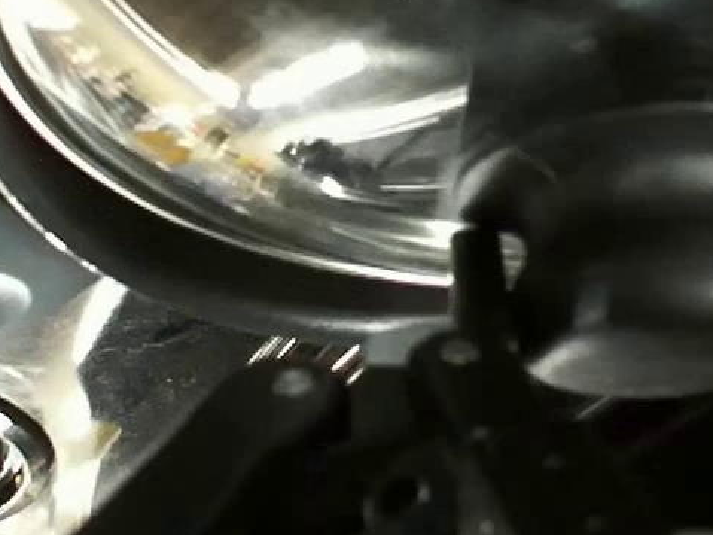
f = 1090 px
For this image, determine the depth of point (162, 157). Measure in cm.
18 centimetres.
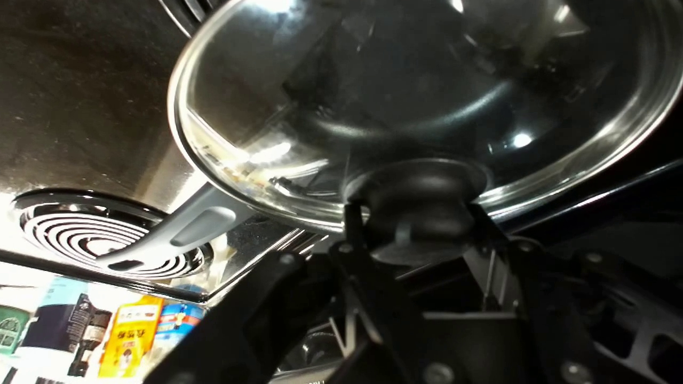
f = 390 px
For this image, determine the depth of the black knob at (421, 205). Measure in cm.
16 centimetres.
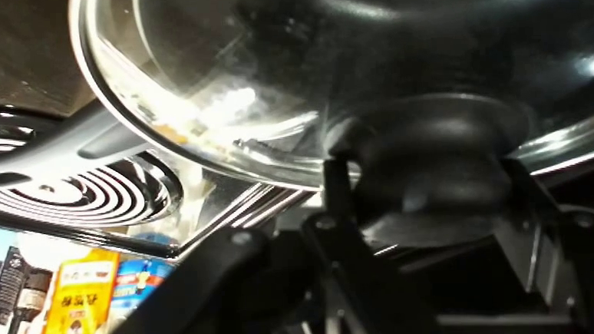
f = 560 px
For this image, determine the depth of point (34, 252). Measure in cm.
76 centimetres.
